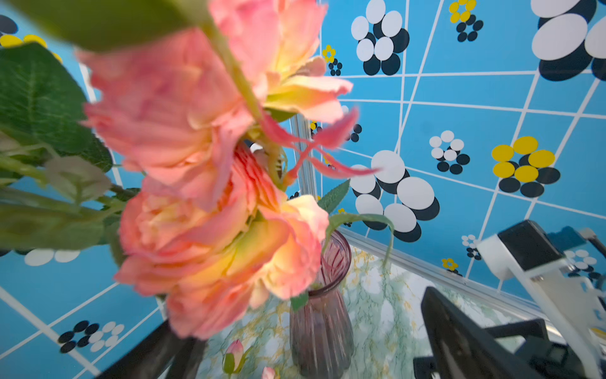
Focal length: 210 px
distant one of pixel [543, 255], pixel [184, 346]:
Pixel [543, 255].
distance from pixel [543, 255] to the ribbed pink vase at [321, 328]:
0.256m.
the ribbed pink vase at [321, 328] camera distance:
0.297m.
